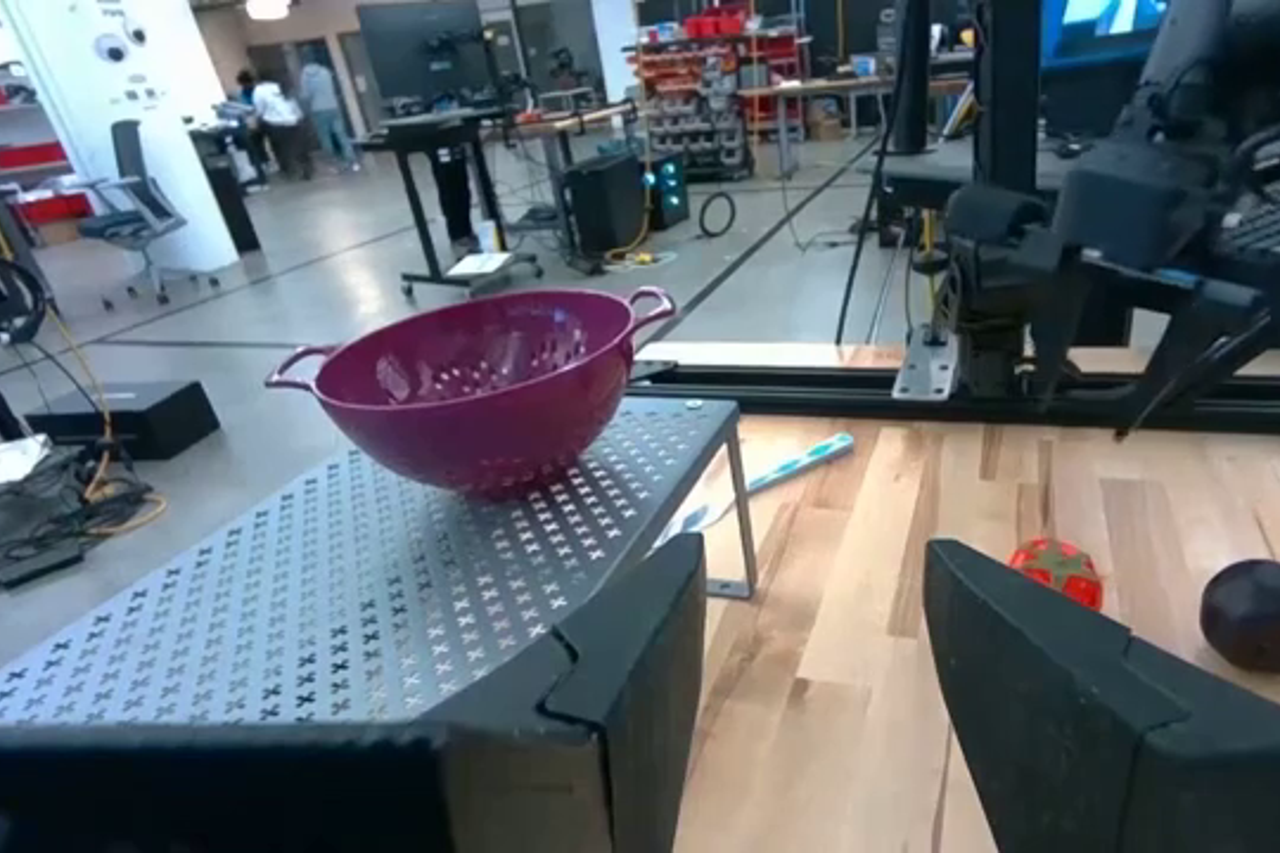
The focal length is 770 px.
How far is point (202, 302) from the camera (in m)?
4.532
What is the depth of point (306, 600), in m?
0.315
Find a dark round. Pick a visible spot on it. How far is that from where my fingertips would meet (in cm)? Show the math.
Where the fingertips would meet: at (817, 568), depth ≈ 11.0 cm
Dark round: at (1264, 617), depth ≈ 37.8 cm
Ahead = object depth - fingertip depth = 37.8 - 11.0 = 26.8 cm
Right of the fingertips ≈ 24.8 cm
Down from the fingertips ≈ 7.2 cm
Total distance = √(ahead² + right² + down²) = √(26.8² + 24.8² + 7.2²) = 37.2 cm
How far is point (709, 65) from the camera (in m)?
4.523
